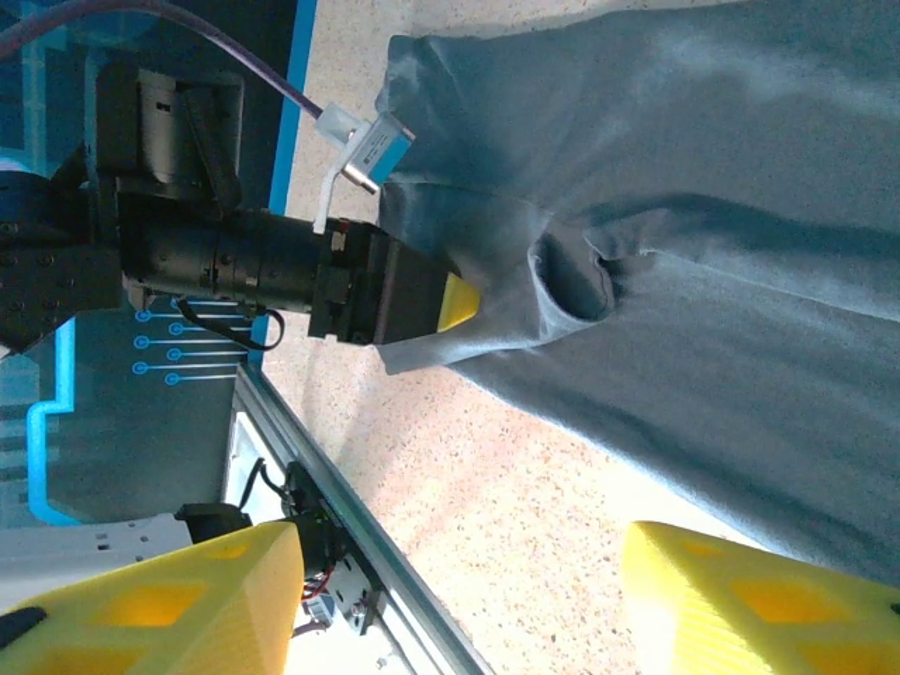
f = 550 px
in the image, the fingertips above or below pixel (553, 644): above
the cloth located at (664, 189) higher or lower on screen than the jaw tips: higher
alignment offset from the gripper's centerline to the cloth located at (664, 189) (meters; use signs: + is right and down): 0.10, -0.02
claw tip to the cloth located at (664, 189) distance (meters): 0.24
